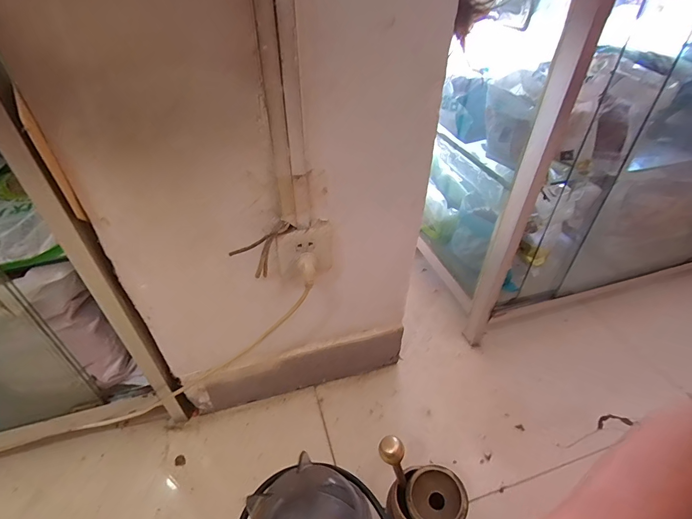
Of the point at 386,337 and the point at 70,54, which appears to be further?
the point at 386,337

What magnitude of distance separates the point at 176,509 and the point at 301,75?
734mm

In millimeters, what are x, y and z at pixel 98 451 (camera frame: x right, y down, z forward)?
(-488, 379, 710)

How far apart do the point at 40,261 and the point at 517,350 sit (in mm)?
965

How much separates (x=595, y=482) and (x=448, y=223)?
2.321 ft

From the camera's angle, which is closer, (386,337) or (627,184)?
(386,337)

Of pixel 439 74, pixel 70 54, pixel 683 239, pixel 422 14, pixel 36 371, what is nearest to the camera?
pixel 70 54

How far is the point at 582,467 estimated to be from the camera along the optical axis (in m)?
0.691

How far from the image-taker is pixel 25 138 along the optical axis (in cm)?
36.6

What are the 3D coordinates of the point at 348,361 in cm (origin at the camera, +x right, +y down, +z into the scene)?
(0.5, 22.9, 80.6)

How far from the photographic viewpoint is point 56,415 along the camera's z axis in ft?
2.105

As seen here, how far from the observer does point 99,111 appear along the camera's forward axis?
0.388m

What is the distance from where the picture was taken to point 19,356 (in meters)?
0.582

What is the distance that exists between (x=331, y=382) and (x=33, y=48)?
0.728 metres

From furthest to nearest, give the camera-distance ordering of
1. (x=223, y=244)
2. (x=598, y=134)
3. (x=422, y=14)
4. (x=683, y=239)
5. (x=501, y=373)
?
(x=683, y=239)
(x=501, y=373)
(x=598, y=134)
(x=223, y=244)
(x=422, y=14)

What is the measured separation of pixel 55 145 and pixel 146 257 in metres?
0.174

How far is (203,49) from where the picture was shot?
1.266ft

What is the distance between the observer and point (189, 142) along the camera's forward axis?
17.53 inches

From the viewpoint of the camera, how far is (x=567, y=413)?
78.1 centimetres

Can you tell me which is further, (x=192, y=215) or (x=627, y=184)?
(x=627, y=184)

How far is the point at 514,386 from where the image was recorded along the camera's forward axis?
2.714 feet

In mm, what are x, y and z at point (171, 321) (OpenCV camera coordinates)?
(-289, 103, 596)

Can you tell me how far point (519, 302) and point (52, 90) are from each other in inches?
35.52
